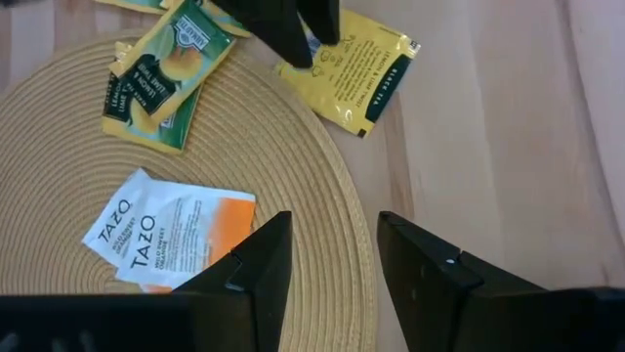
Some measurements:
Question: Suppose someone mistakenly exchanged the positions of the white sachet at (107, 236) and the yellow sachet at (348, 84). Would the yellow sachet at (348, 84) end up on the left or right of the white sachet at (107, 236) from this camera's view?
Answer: left

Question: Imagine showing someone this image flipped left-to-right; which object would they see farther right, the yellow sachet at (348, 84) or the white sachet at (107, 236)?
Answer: the white sachet

